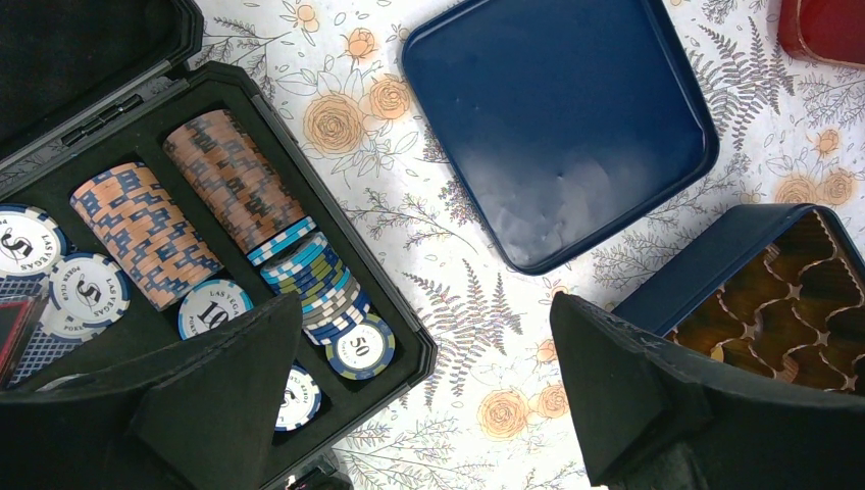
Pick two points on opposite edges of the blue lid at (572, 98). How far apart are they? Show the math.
Actual span: about 18.9 cm
Endpoints: (454, 165), (677, 41)
Span in the image = sqrt((677 - 454)^2 + (165 - 41)^2) = 255 px
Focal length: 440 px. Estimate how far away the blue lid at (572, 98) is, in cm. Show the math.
Distance = focal length * actual span / span in the image = 440 * 18.9 / 255 = 32.6 cm
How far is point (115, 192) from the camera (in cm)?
20.9
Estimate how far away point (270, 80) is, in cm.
27.8
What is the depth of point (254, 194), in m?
0.219
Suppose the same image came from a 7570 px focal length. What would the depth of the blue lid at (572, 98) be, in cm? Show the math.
Distance = focal length * actual span / span in the image = 7570 * 18.9 / 255 = 561.1 cm
